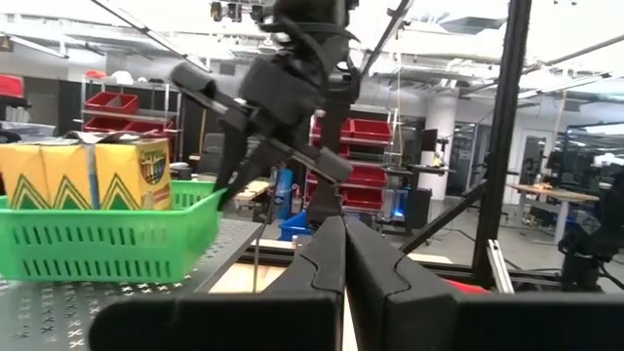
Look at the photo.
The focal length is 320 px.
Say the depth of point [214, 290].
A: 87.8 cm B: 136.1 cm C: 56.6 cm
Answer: C
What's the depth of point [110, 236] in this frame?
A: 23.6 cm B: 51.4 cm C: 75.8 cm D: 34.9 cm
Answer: A
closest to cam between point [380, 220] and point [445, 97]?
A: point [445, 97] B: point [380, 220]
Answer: B
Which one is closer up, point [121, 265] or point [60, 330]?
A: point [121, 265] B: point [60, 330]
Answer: B
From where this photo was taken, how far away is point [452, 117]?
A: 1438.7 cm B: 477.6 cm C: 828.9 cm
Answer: B
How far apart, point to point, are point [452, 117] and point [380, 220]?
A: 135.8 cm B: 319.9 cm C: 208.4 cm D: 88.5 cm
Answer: C
